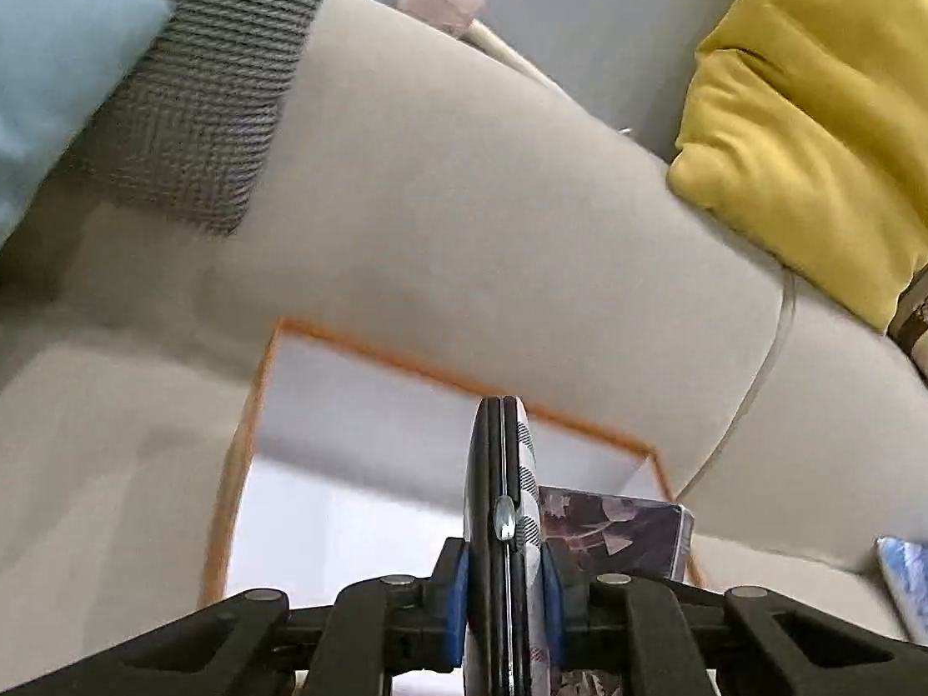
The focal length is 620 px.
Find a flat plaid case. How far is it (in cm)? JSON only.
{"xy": [509, 558], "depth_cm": 12.2}
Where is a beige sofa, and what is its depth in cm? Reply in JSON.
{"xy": [469, 199], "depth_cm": 44.9}
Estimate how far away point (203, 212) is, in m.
0.386
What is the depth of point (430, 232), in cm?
45.1
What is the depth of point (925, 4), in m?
0.434
